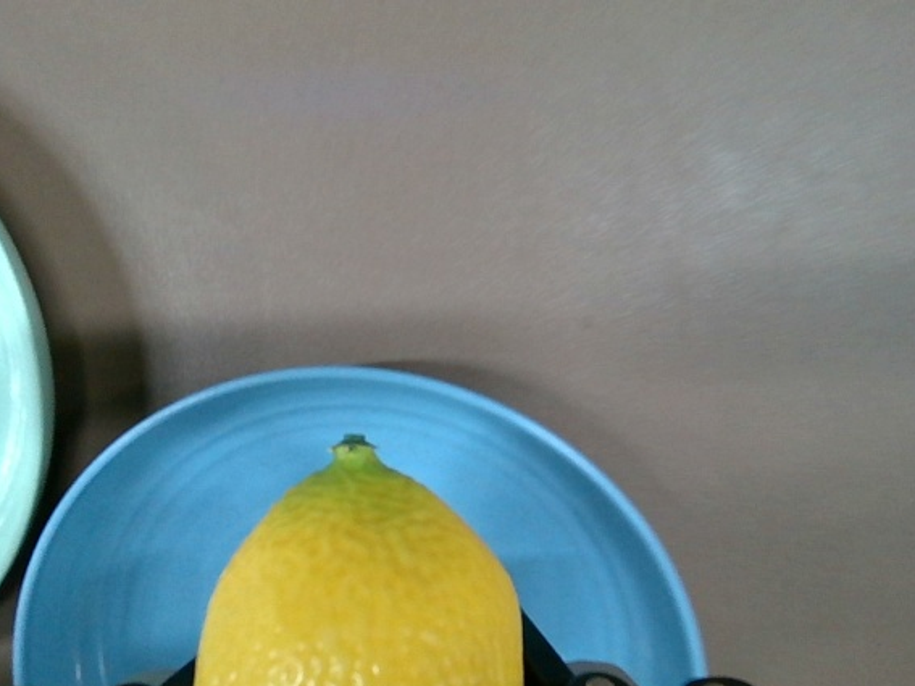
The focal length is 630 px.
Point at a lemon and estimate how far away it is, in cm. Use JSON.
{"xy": [360, 630], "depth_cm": 9.2}
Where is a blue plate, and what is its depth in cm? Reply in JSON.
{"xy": [588, 533], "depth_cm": 17.2}
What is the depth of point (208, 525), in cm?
18.6
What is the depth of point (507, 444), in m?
0.169
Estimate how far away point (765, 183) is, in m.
0.169
